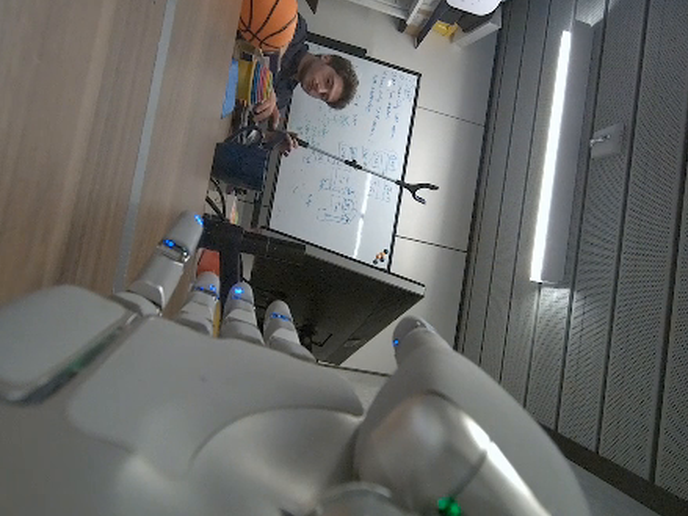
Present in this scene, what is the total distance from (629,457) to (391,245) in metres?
1.326

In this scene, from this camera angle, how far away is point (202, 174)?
450 millimetres

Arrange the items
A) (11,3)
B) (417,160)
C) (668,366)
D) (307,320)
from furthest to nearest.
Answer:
1. (417,160)
2. (668,366)
3. (307,320)
4. (11,3)

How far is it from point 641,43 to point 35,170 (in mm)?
2153

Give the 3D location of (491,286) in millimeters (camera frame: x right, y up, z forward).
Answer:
(905, -162, 2233)

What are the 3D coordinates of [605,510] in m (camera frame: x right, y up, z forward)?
(0.848, -0.761, 1.201)

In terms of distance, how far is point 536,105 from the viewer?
83.20 inches

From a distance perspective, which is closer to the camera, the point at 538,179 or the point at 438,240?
the point at 538,179

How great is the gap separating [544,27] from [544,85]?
0.362m

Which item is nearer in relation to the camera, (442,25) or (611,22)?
(611,22)

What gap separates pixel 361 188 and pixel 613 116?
47.45 inches

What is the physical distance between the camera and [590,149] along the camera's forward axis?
171.6cm

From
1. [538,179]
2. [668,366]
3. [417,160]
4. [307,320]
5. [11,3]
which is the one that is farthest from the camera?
[417,160]

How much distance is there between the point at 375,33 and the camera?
2414mm

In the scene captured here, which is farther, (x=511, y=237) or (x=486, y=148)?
(x=486, y=148)

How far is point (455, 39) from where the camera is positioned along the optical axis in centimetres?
251.2

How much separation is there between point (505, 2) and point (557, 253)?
1.874m

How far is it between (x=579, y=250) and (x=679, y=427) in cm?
72.3

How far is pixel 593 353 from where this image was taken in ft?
5.115

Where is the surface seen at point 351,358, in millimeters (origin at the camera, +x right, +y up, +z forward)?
(44, -628, 2358)

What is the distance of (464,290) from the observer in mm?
2487

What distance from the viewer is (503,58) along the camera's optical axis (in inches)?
98.24

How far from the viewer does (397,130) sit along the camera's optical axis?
7.050ft
